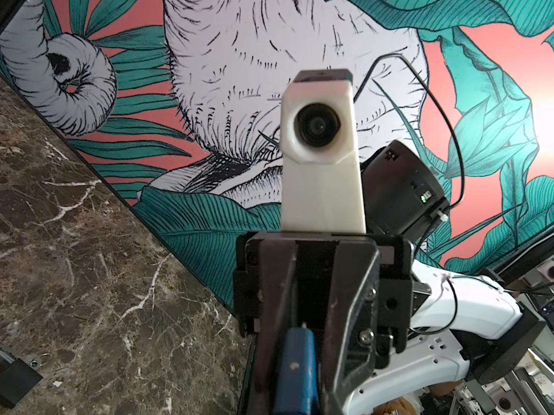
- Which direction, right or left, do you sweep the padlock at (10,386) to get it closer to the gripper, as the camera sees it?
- Right
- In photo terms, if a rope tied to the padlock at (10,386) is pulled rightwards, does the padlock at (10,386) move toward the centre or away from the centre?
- Toward the centre
